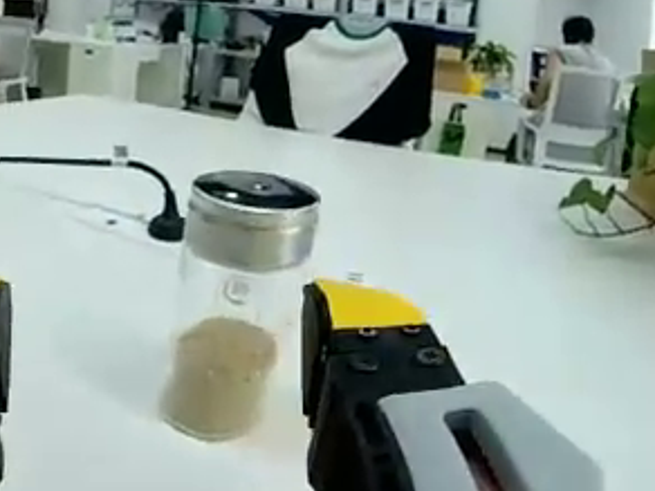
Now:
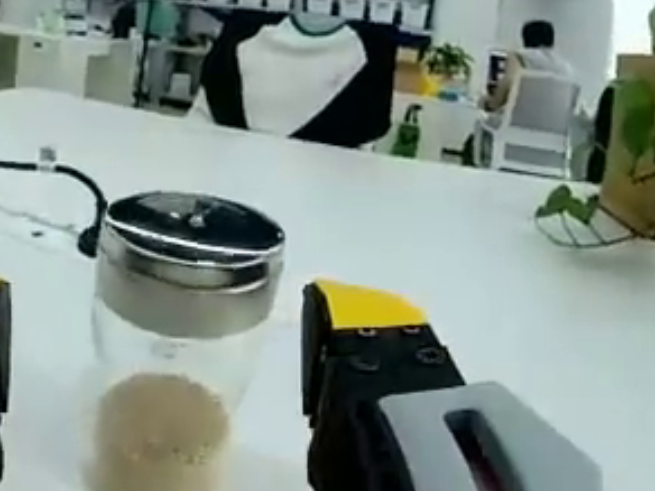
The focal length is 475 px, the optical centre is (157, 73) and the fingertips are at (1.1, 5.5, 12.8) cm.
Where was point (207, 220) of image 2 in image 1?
[265, 190]
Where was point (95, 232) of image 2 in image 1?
[165, 216]
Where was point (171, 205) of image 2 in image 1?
[238, 180]
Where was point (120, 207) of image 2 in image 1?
[198, 182]
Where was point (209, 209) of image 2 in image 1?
[267, 182]
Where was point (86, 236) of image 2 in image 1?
[157, 222]
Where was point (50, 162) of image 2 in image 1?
[123, 158]
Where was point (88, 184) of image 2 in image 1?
[158, 177]
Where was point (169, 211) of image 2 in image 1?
[236, 185]
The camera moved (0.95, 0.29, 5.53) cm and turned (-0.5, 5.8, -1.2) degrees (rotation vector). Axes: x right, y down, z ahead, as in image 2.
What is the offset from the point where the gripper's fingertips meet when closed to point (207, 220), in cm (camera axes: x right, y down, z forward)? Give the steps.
Same point in image 1: (265, 190)
Lens distortion: small
Without the rotation = (265, 190) rotated by (0.5, -5.8, 1.2) degrees = (213, 185)
Disparity in y = 185 - 220 = -35 px
Pixels from centre = 185 - 73 = 112 px
Depth = (focal length * move down - pixels from centre * move ahead) / disparity = (475 * 0.29 - 112 * 5.53) / (-35) = (137.75 - 619.36) / (-35) = -481.61 / (-35) = 13.8 cm
Right of the camera ≈ 1.5 cm
Down from the camera ≈ 4.4 cm
Offset = (right, down, depth) - fingertips = (1.5, 4.4, 13.8) - (1.1, 5.5, 12.8) = (0.4, -1.1, 1.0) cm
Would closing now pinch that exact spot? maybe
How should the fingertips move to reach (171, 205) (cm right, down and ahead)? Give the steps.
Same point in image 1: (238, 180)
Lens distortion: small
Without the rotation = (238, 180) rotated by (0.5, -5.8, 1.2) degrees = (187, 176)
Disparity in y = 176 - 205 = -29 px
Pixels from centre = 176 - 73 = 103 px
Depth = (focal length * move down - pixels from centre * move ahead) / disparity = (475 * 0.29 - 103 * 5.53) / (-29) = (137.75 - 569.59) / (-29) = -431.84 / (-29) = 14.9 cm
Right of the camera ≈ 0.5 cm
Down from the camera ≈ 4.3 cm
Offset = (right, down, depth) - fingertips = (0.5, 4.3, 14.9) - (1.1, 5.5, 12.8) = (-0.6, -1.2, 2.1) cm
Would closing now pinch that exact spot? no
